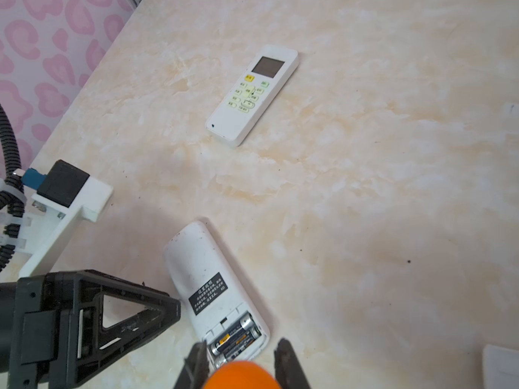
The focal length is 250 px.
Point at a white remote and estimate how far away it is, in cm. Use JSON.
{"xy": [236, 115], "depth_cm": 29.9}
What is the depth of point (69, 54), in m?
0.55
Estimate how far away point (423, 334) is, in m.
0.18
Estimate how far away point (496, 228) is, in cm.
18.2
